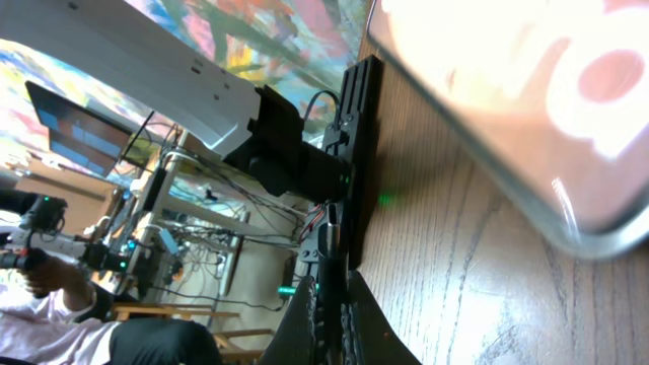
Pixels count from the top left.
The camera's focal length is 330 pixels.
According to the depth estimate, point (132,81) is 24.9 cm from the camera.
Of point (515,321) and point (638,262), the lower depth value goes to point (638,262).
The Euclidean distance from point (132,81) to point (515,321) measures 32.9 cm.
